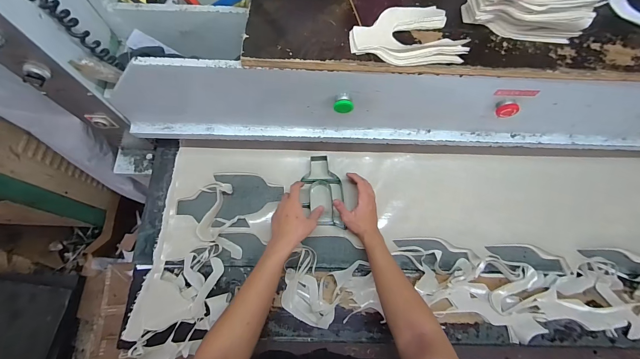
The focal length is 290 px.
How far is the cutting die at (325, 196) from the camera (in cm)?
72.4
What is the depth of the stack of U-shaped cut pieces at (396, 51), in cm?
49.4
